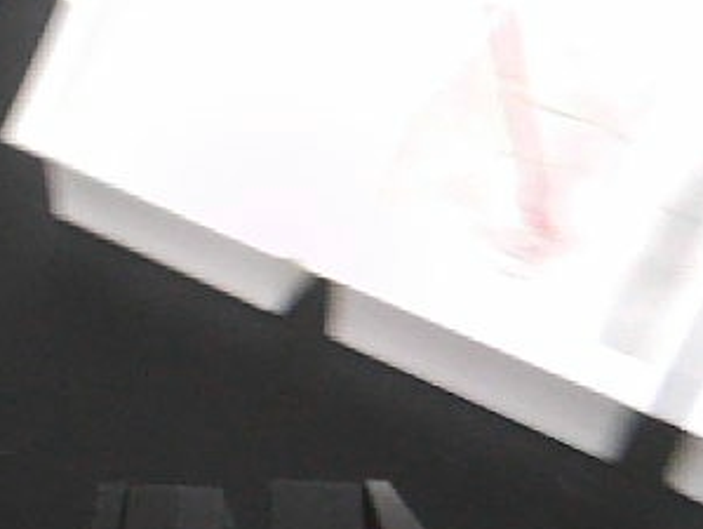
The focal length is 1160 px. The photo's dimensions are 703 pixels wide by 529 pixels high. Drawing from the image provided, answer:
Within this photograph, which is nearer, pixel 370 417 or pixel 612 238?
pixel 370 417

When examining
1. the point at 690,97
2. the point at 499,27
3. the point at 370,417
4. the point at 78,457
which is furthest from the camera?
the point at 690,97

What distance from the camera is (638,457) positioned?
19.93 inches

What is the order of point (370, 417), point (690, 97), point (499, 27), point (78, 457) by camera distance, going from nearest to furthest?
1. point (78, 457)
2. point (370, 417)
3. point (499, 27)
4. point (690, 97)

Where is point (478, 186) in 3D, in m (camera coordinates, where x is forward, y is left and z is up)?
(0.590, -0.063, 0.039)

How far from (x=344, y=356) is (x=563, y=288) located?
12.7 centimetres

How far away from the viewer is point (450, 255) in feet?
1.953

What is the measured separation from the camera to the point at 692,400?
44.7 cm

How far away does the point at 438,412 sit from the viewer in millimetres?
508

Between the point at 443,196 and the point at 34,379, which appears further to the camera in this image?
the point at 443,196

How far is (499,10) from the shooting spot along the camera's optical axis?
1.873ft

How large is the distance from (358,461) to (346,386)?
0.142ft

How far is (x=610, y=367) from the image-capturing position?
17.90 inches

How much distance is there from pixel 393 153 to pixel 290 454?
134 mm

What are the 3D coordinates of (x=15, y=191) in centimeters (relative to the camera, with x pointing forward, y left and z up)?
(58.8, 17.3, 3.8)

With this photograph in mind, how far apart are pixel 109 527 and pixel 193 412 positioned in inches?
15.39

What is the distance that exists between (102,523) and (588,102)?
0.523 meters

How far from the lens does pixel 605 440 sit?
0.498 metres

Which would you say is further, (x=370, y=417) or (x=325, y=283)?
(x=325, y=283)

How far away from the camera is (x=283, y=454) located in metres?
0.475

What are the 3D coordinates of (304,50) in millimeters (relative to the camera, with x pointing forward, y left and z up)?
(691, 28, 127)

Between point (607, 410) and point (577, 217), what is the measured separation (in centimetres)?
13.8

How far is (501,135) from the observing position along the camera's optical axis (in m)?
0.578
